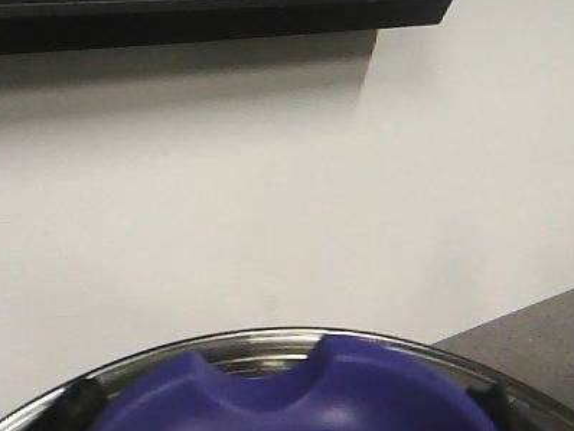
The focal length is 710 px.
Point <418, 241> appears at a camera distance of 624 mm.
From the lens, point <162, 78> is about 455 mm away.
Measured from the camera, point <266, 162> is 513 mm away.
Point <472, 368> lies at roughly 173 mm from the camera.
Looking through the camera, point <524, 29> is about 627 mm away.
